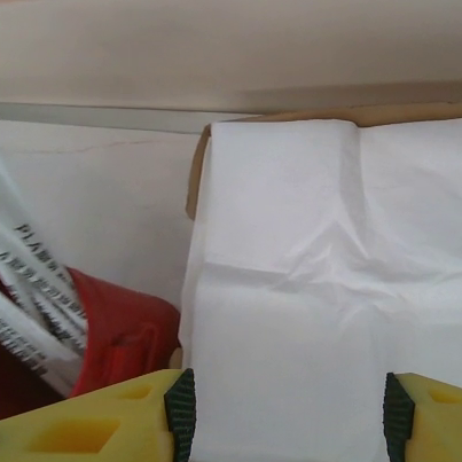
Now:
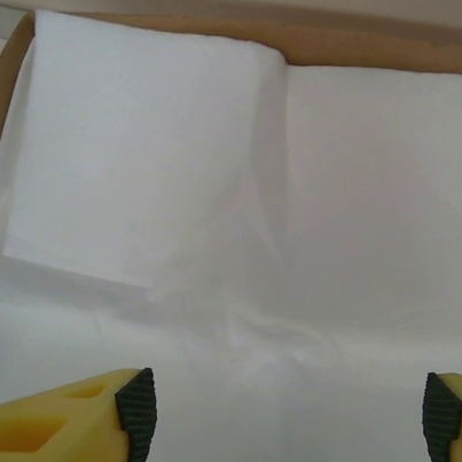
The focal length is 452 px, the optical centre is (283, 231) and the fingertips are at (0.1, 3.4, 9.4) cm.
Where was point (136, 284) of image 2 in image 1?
[280, 272]
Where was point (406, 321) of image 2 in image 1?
[447, 282]
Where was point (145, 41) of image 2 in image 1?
[271, 130]
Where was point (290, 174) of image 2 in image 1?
[366, 197]
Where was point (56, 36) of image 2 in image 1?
[222, 135]
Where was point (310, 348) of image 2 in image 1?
[386, 301]
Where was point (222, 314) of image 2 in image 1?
[331, 284]
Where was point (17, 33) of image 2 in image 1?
[202, 137]
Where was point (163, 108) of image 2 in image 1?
[285, 168]
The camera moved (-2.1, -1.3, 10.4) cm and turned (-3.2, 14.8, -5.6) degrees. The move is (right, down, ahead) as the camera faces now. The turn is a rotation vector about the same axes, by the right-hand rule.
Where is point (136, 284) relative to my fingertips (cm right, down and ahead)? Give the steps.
Match in image 1: (280, 272)
Lens distortion: small
With the camera's turn undone = (280, 272) rotated by (3.2, -14.8, 5.6) degrees = (158, 241)
Disparity in y = 241 − 284 = -43 px
Pixels from centre = 241 − 231 = 10 px
Depth = (focal length × move down − pixels from centre × move ahead) / disparity = (452 × (-1.3) − 10 × 10.4) / (-43) = (-587.6 − 104) / (-43) = -691.6 / (-43) = 16.1 cm
Right of the camera = (x − centre x) × depth / focal length = (136 − 283) × 16.1 / 452 = -5.2 cm
Down from the camera = (y − centre y) × depth / focal length = (284 − 231) × 16.1 / 452 = 1.9 cm
From the fingertips = (right, down, depth) − fingertips = (-5.2, 1.9, 16.1) − (0.1, 3.4, 9.4) = (-5.3, -1.5, 6.7) cm
Would the fingertips close on that exact spot? no
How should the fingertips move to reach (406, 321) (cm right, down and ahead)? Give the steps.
Match in image 1: (447, 282)
Lens distortion: small
With the camera's turn undone = (447, 282) rotated by (3.2, -14.8, 5.6) degrees = (319, 264)
Disparity in x = 319 − 406 = -87 px
Pixels from centre = 319 − 283 = 36 px
Depth = (focal length × move right − pixels from centre × move ahead) / disparity = (452 × (-2.1) − 36 × 10.4) / (-87) = (-949.2 − 374.4) / (-87) = -1323.6 / (-87) = 15.2 cm
Right of the camera = (x − centre x) × depth / focal length = (406 − 283) × 15.2 / 452 = 4.1 cm
Down from the camera = (y − centre y) × depth / focal length = (321 − 231) × 15.2 / 452 = 3.0 cm
From the fingertips = (right, down, depth) − fingertips = (4.1, 3.0, 15.2) − (0.1, 3.4, 9.4) = (4.0, -0.4, 5.8) cm
Would the fingertips close on that exact spot? no
